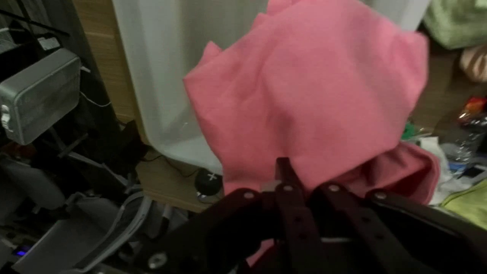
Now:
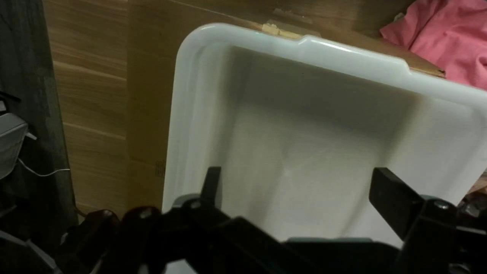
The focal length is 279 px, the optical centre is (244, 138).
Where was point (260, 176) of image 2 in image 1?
[236, 29]
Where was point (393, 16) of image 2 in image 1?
out of view
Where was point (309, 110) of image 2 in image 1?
out of view
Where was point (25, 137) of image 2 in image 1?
[81, 71]
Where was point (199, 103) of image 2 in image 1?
out of view
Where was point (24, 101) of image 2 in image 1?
[71, 35]
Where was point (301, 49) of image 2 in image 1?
out of view
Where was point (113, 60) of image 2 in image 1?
out of view
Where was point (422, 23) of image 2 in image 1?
out of view
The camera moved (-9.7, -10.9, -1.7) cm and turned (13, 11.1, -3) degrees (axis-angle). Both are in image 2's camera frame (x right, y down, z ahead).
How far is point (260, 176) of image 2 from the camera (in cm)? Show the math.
Match in image 1: (236, 29)
Lens distortion: small
Without the rotation = (236, 29) rotated by (-13, -11.1, 3) degrees = (187, 94)
Shift in y = 94 - 176 = -82 px
Pixels from centre = 94 - 138 = -44 px
Depth = (focal length * move down - pixels from centre * move ahead) / shift = (279 * (-10.9) - (-44) * (-1.7)) / (-82) = (-3041.1 - 74.8) / (-82) = -3115.9 / (-82) = 38.0 cm
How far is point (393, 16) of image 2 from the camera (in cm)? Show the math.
Match in image 1: out of view, so can't triangulate
Depth ≈ 51.0 cm
